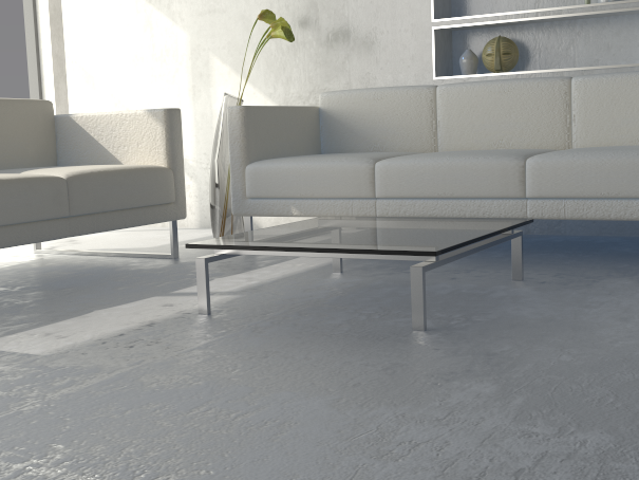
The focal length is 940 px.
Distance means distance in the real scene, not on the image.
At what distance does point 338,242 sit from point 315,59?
221 cm

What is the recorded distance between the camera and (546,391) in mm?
1672

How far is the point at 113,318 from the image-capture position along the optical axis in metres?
2.52

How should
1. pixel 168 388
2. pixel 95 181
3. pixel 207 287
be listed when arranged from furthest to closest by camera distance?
pixel 95 181 → pixel 207 287 → pixel 168 388

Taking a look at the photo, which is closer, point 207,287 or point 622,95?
point 207,287

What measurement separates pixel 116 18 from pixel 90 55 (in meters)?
0.27

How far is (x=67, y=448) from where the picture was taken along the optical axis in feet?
4.83

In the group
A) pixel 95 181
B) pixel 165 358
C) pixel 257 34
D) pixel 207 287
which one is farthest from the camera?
pixel 257 34

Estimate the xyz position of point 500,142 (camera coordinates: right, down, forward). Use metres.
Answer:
(0.74, -0.40, 3.81)

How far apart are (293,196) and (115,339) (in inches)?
58.0

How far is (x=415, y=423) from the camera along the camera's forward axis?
1.53 meters

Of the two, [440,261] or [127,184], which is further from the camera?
[127,184]

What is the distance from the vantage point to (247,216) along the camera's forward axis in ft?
12.3

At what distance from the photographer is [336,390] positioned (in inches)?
68.3

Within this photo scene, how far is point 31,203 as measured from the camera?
302 centimetres

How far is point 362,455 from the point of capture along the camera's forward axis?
4.55 ft

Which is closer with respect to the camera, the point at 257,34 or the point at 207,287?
the point at 207,287

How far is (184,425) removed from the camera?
1.56 metres

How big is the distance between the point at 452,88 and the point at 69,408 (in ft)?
8.48

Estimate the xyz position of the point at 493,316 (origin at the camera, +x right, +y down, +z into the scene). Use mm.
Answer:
(437, 192, 2345)

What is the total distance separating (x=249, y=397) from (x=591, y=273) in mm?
1586

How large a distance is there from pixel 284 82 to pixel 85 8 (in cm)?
134

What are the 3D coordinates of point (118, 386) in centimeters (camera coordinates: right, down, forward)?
(-39, 28, 183)
